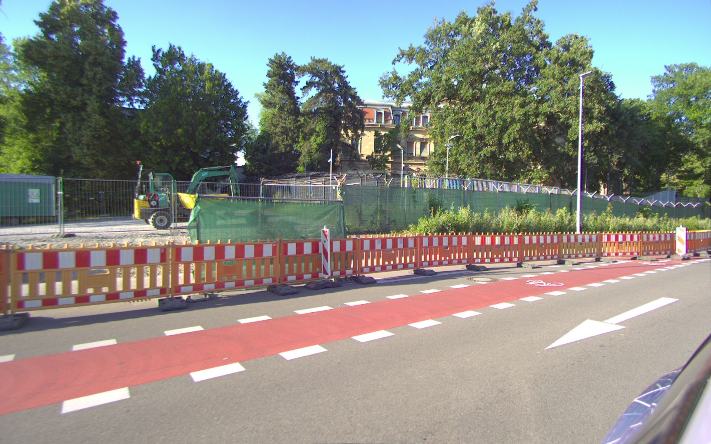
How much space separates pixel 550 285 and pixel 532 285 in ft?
1.25

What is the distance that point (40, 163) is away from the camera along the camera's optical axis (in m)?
26.7

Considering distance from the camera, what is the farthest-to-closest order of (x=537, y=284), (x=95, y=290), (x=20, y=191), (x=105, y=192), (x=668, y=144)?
(x=668, y=144) > (x=105, y=192) > (x=20, y=191) > (x=537, y=284) > (x=95, y=290)

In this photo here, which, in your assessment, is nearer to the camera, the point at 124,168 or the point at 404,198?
the point at 404,198

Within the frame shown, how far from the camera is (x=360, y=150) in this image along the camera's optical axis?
6508cm

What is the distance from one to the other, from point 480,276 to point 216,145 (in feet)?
78.2

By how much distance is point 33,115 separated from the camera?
27.4 meters

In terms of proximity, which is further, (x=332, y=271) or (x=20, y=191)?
(x=20, y=191)

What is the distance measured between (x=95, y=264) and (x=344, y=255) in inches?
308

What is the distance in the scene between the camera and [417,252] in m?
14.5

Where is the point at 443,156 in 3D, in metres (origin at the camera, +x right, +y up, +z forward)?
(10.71, 6.88, 42.66)

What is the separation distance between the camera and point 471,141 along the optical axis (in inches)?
1252

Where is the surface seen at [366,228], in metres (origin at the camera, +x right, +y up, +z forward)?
(0.66, -0.44, 15.85)

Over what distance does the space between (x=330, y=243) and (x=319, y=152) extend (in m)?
43.3

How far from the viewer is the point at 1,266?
5.41 metres

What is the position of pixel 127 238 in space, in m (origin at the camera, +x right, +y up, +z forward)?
(-7.77, -0.68, 12.83)

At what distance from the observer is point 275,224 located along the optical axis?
8.29 meters

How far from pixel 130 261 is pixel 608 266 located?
1350cm

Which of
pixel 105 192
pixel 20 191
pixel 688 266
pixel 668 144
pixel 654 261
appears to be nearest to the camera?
pixel 688 266

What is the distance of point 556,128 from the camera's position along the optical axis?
1405 inches

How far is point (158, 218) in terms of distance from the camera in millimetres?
15854

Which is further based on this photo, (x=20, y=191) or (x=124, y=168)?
(x=124, y=168)

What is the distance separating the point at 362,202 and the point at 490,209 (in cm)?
816
